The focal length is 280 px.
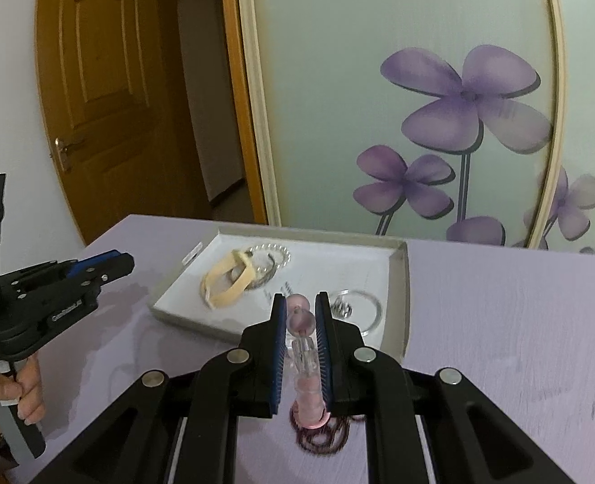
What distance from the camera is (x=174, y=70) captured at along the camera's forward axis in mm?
1447

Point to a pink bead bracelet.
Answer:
(302, 322)

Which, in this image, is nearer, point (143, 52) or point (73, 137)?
point (73, 137)

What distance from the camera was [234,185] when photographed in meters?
2.624

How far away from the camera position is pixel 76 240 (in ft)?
3.544

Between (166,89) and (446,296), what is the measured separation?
1.829 m

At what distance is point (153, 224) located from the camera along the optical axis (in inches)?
21.49

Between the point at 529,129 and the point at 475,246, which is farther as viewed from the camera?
the point at 529,129

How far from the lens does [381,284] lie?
333 millimetres

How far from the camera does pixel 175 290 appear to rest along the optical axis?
0.351 metres

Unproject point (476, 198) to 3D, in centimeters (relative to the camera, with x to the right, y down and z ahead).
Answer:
(48.2, -11.3, 63.5)

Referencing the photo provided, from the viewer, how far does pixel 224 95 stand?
2.222 m

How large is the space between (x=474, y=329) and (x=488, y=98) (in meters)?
0.565

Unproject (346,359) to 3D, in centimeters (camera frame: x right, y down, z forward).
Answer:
(1.4, 3.4, 7.5)

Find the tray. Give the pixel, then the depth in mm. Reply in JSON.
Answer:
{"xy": [401, 295], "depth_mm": 304}

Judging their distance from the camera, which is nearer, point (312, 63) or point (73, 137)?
point (312, 63)

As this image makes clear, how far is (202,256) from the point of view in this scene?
410 millimetres

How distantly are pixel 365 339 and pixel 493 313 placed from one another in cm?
16.2

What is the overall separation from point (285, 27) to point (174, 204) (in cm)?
142.1
